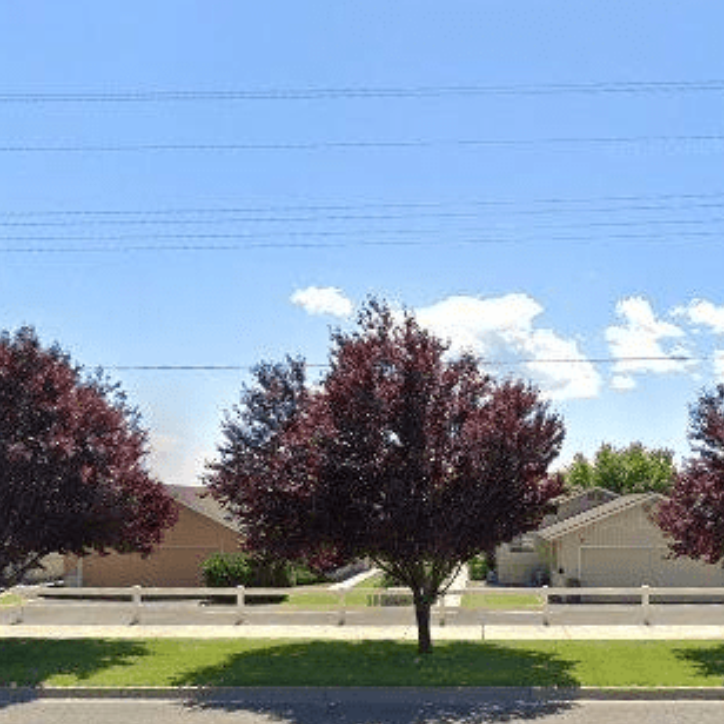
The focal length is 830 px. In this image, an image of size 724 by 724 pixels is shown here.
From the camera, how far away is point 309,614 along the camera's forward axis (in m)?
22.0

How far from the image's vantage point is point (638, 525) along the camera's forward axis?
100 ft

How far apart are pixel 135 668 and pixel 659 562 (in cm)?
2211

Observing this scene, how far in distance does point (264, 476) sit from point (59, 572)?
28.4 m

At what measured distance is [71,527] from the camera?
16.1 m

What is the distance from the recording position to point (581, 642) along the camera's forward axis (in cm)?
1569

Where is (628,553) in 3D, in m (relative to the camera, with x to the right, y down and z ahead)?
(10.35, 7.42, 30.22)

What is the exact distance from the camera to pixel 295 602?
26628mm

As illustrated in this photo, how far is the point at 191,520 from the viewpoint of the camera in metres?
35.6

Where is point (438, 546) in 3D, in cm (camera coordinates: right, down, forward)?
(136, 329, 1426)

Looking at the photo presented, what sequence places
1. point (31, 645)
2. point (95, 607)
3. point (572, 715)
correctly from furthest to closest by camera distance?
1. point (95, 607)
2. point (31, 645)
3. point (572, 715)

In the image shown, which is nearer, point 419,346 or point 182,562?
point 419,346

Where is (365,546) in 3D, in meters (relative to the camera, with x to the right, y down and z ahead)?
(0.08, 3.36, 14.68)

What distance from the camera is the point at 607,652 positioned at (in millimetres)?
14338

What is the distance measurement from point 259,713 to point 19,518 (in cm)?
694

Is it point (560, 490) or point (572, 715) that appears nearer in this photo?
point (572, 715)

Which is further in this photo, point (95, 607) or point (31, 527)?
point (95, 607)

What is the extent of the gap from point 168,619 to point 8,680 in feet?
32.3

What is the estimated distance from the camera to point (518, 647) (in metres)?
15.4

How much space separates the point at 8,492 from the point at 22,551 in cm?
139

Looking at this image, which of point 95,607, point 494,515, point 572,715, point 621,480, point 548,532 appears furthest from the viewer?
point 621,480

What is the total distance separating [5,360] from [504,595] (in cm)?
1786

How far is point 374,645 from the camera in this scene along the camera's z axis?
640 inches
